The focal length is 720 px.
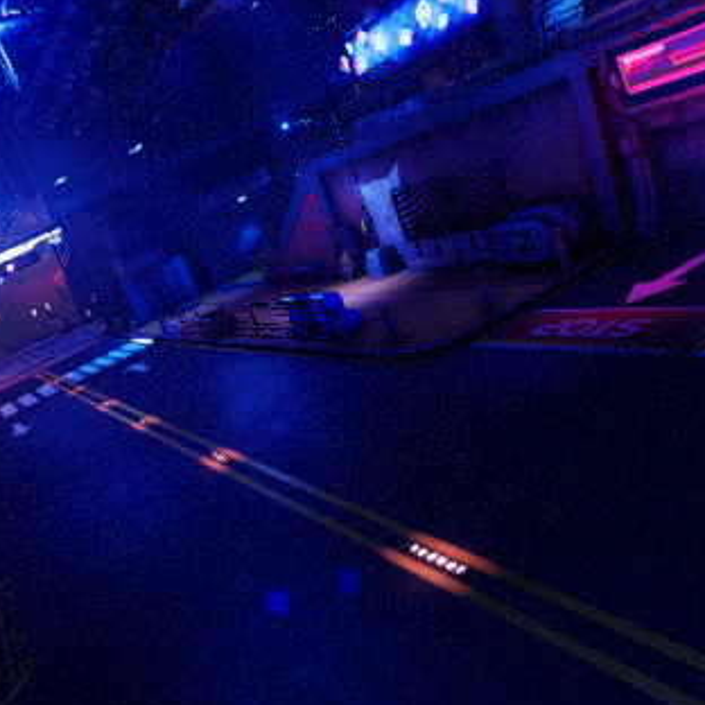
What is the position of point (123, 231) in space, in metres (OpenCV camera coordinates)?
(-13.33, -6.85, 40.95)

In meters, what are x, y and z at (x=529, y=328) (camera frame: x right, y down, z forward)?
(3.63, -0.39, 16.80)

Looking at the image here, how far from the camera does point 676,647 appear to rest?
22.6 feet

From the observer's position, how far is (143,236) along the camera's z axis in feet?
137

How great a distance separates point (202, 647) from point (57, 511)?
8.75 m

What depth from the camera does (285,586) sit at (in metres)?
9.83

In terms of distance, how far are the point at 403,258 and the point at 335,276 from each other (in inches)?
179

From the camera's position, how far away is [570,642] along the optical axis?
7303 millimetres

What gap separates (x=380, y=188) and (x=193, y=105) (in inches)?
807

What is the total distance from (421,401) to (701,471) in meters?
6.08

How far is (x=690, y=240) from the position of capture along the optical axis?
18.8m

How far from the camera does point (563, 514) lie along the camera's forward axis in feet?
31.2

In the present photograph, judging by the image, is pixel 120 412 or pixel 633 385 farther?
pixel 120 412

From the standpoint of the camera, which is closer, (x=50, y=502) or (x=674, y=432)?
(x=674, y=432)

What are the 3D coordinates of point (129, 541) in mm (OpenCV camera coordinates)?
(-4291, 3628, 13051)

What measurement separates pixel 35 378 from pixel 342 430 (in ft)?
99.7

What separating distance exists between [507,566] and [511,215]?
13780 mm

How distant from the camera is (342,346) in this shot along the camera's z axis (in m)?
20.2

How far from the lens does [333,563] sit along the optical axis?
10.0 meters

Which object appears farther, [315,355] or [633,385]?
[315,355]

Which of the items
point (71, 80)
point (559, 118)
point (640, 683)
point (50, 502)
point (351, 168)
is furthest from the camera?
point (71, 80)

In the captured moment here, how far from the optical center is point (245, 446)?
15932 millimetres

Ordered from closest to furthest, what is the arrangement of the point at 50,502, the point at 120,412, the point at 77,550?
the point at 77,550 < the point at 50,502 < the point at 120,412
